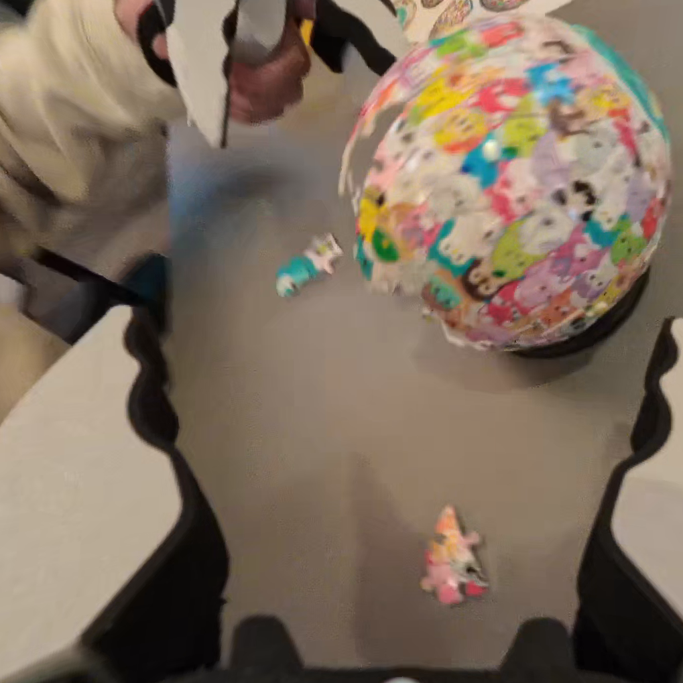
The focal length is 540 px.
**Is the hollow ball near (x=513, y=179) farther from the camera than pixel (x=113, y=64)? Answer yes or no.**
no

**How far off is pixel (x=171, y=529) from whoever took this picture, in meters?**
Approximately 0.073 meters.

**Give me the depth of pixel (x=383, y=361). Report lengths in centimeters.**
Roughly 31.9 centimeters.

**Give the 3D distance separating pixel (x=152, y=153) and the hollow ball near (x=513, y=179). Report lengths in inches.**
I'd say 95.3 inches.

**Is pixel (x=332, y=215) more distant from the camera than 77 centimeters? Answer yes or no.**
no

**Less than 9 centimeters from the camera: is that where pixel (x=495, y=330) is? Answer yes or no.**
no

